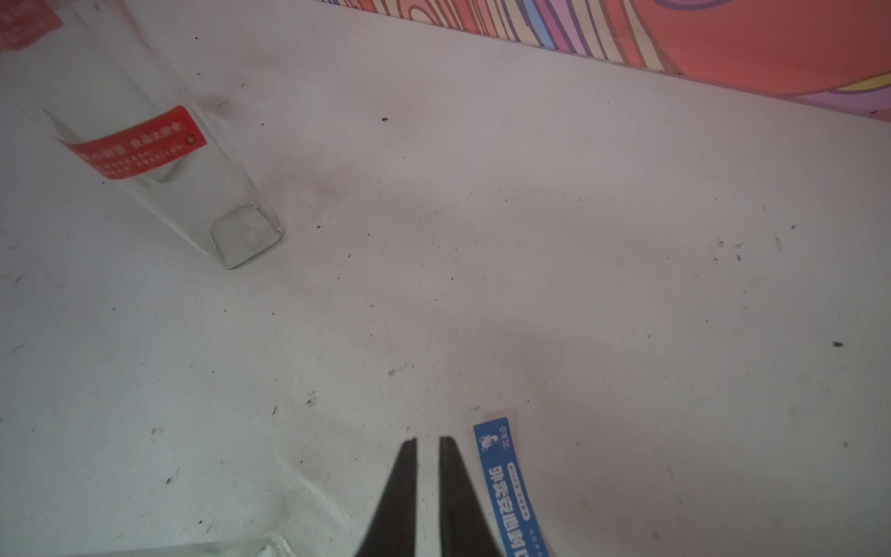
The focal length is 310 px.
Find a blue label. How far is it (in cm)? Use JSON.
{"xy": [506, 482], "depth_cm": 17.8}
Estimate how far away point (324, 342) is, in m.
0.218
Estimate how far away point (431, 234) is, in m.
0.252
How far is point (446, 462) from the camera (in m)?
0.081
